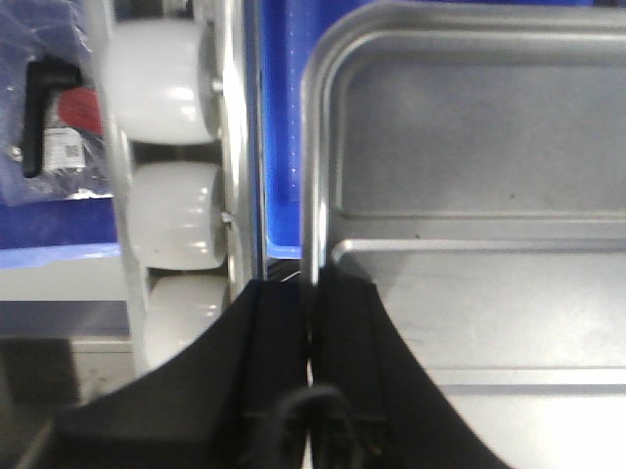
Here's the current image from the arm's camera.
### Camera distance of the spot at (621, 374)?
14.7 centimetres, roughly.

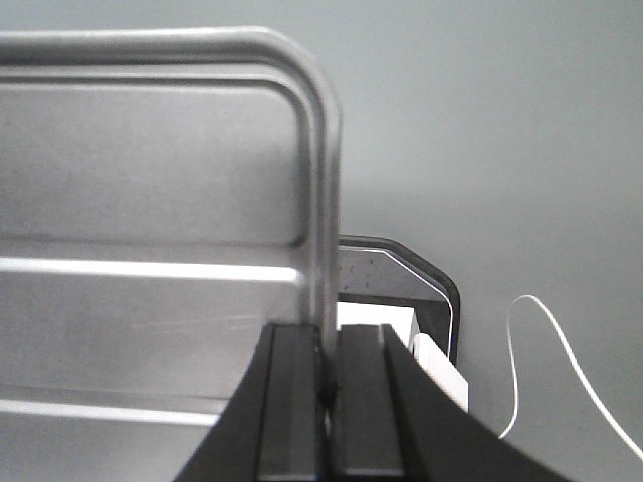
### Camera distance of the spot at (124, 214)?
12.6 centimetres, roughly.

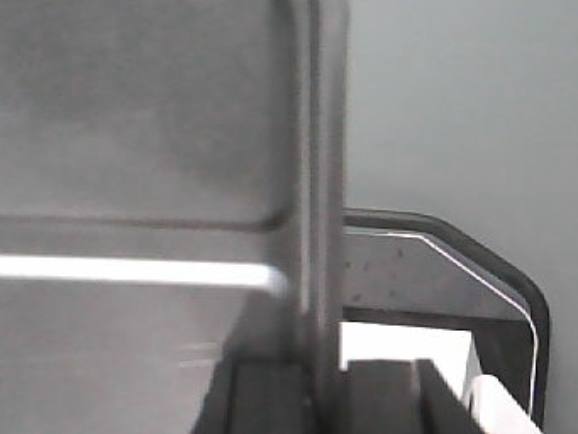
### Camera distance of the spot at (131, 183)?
12.0 centimetres, roughly.

